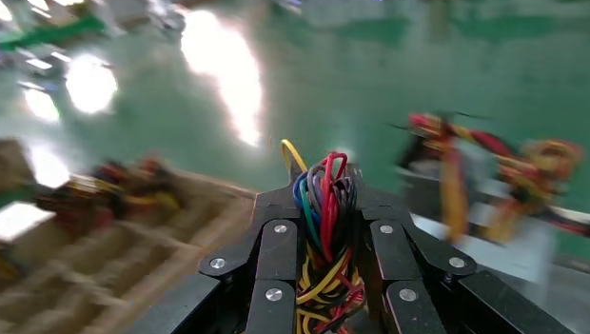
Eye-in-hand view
Input: Is the spot at <41, 249> nearer the camera than the spot at <500, 201>, or is it the reverse?
Output: The spot at <500, 201>, by the look of it.
Input: Compute the depth of the spot at <254, 134> in camera coordinates. No need to be exact.
Output: Approximately 10 feet.
Input: Along the viewing direction, how far away is the spot at <294, 114>? No need to be exact.
Output: 11 feet, roughly.
Input: How far from the camera would you say the spot at <48, 9> is? No need to be exact.
Output: Its depth is about 19 feet.
Input: Not the pixel distance, the real one: how far is the spot at <254, 134> from the spot at <48, 9>? No need to be exact.
Output: Straight line: 15 feet.
Input: Given the spot at <0, 66> and the spot at <199, 251>, return the one closer to the camera.
Output: The spot at <199, 251>, I think.
Input: How far do you reckon the spot at <294, 114> is from the spot at <41, 249>? No need to be exact.
Output: Roughly 9 feet.
Input: Distance, the spot at <199, 251> to the spot at <0, 66>? No need to be exact.
Output: My estimate is 23 feet.
